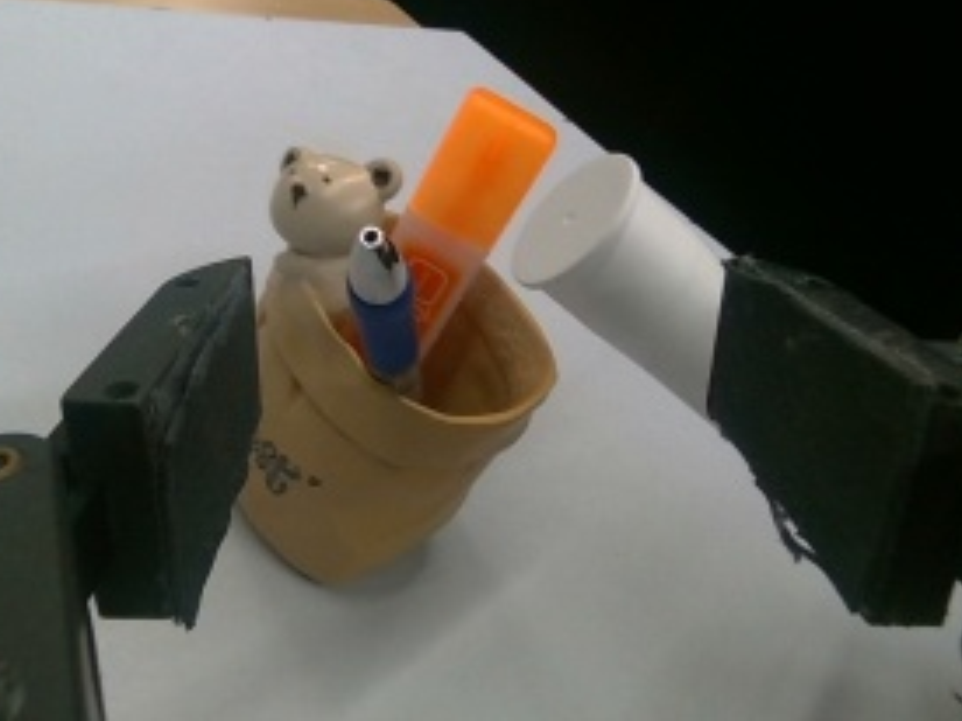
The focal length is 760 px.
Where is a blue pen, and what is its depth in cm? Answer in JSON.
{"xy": [379, 285], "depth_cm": 12.4}
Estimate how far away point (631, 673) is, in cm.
23.2
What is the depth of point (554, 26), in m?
1.228
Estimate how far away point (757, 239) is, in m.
1.083
